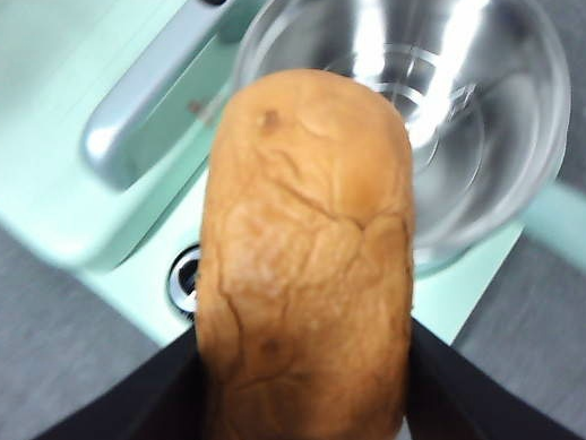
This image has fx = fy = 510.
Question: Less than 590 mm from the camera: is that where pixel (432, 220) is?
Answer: Yes

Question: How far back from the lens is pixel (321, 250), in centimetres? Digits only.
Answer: 9.0

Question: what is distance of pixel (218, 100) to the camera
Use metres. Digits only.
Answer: 0.302

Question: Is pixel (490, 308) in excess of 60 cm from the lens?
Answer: No

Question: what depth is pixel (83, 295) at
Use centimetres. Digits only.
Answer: 37.0

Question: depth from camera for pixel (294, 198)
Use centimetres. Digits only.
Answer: 9.1

